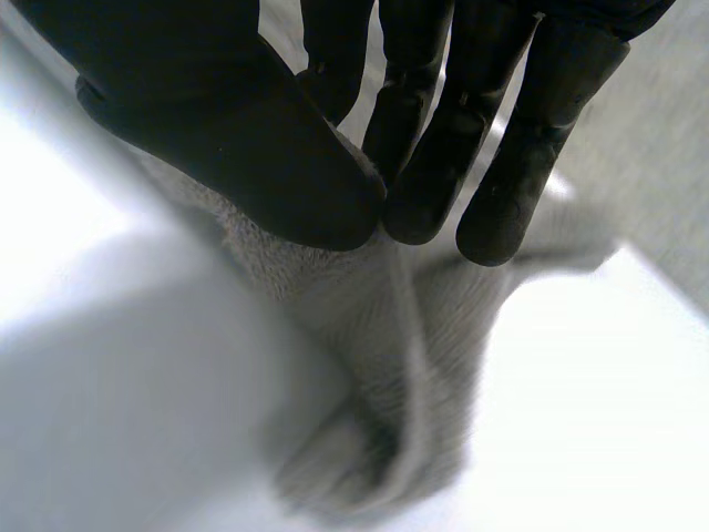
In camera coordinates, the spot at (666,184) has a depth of 0.494 meters.
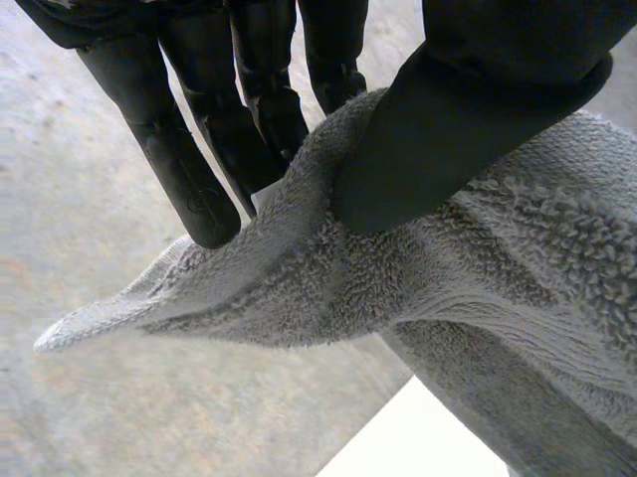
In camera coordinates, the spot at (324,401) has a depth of 0.707 meters.
